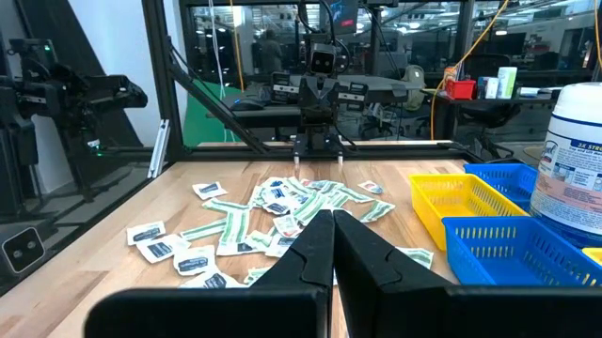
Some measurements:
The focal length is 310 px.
<question>Of right or left, which half of the picture contains the blue bin at (506,252)?</question>
<answer>right</answer>
<question>Of the right or left border of the picture, which does the yellow plastic bin at (588,252) sit nearer to?</question>
<answer>right</answer>
